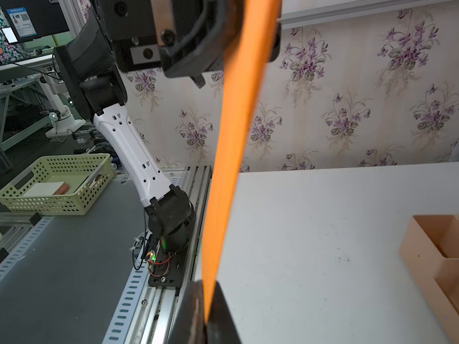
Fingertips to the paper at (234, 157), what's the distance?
roughly 62 millimeters
